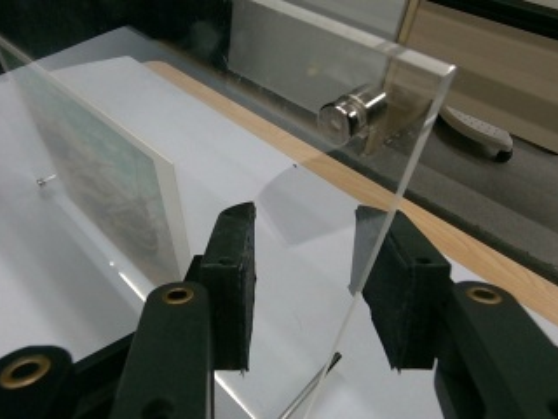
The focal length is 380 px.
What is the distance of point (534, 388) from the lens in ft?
0.164

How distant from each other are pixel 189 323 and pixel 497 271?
1.316 ft

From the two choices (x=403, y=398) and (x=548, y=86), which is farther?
(x=548, y=86)

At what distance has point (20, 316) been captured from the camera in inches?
10.63

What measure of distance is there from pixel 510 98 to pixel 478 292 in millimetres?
1357

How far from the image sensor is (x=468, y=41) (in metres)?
1.181

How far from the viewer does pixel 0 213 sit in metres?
0.338

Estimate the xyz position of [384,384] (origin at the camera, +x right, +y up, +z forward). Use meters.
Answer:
(0.074, -0.123, 0.265)

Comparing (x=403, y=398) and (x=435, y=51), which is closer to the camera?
(x=403, y=398)

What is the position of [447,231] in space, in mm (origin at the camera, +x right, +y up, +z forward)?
(186, -24, 419)

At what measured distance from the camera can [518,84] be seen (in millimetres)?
1151

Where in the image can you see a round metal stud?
(351, 112)

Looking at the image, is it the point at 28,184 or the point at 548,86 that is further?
the point at 548,86

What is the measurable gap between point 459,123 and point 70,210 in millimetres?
1733

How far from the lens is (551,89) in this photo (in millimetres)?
1102

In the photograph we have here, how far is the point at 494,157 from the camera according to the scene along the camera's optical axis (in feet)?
5.587

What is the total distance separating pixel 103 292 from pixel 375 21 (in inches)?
52.08

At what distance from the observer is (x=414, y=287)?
2.93 inches
